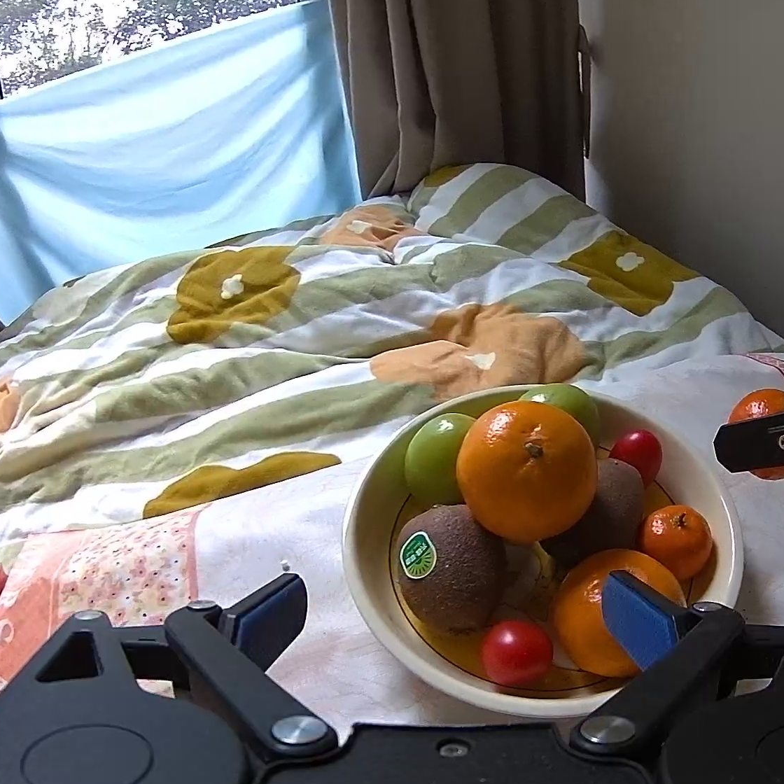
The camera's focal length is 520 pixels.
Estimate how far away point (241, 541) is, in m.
0.29
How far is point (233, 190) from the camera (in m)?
1.18
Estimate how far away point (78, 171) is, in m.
0.95
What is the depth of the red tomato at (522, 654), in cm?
22.1
